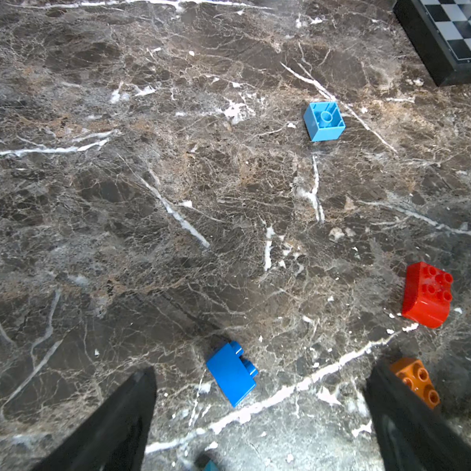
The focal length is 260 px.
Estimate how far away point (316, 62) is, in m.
0.33
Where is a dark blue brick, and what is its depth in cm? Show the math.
Pixel: (232, 374)
Edges: (218, 350), (248, 393)
Size in the image = √((248 − 218)² + (393 − 350)²) = 52 px
True size ≈ 3.3 cm
Depth = focal length × true size / size in the image = 260 × 3.3 / 52 = 16.5 cm
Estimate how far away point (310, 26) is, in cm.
35.2
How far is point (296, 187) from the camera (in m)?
0.27
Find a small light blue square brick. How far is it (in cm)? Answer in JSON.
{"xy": [324, 120], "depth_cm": 27.2}
